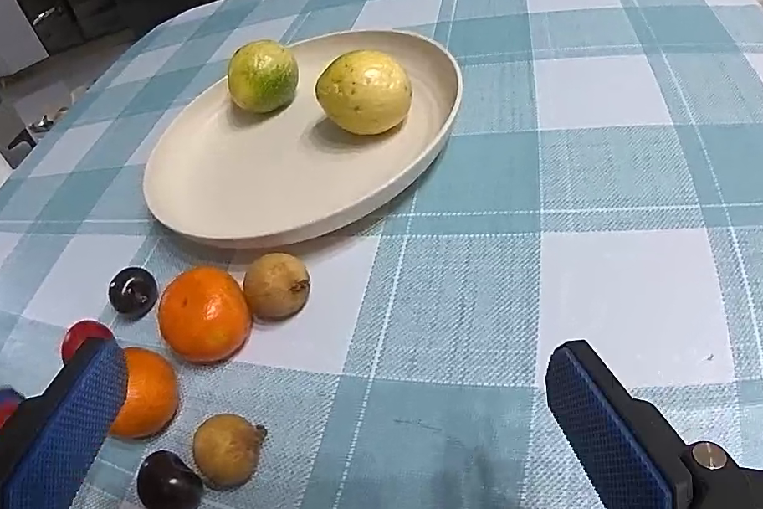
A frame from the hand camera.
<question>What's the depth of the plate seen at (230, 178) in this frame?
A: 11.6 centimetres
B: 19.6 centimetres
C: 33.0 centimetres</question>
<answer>C: 33.0 centimetres</answer>
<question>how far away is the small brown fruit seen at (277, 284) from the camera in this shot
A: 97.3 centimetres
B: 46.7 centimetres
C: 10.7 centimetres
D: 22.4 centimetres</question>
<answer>D: 22.4 centimetres</answer>
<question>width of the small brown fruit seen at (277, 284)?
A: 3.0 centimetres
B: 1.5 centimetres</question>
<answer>A: 3.0 centimetres</answer>
